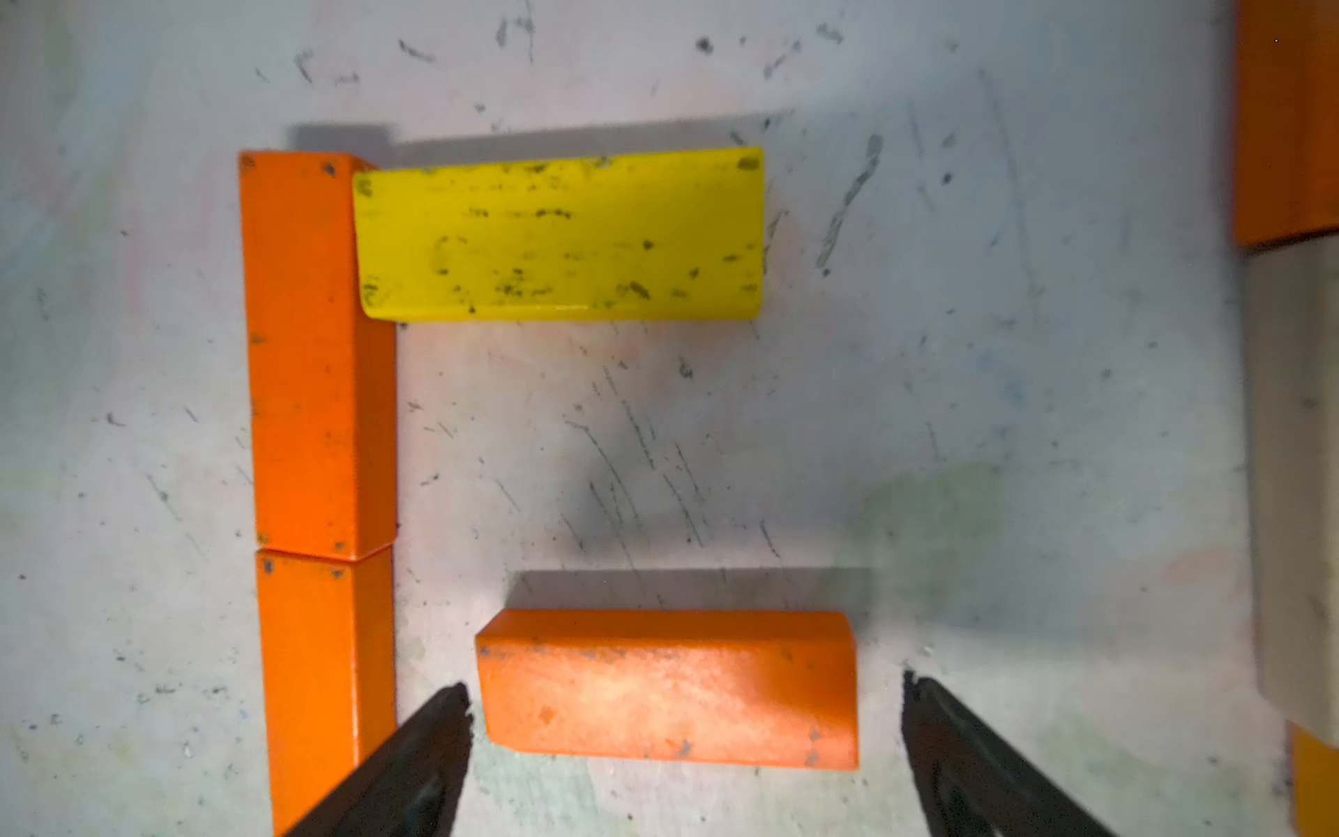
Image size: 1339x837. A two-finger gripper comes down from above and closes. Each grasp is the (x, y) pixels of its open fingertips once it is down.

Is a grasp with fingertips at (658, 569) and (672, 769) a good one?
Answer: Yes

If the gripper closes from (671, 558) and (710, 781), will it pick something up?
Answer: Yes

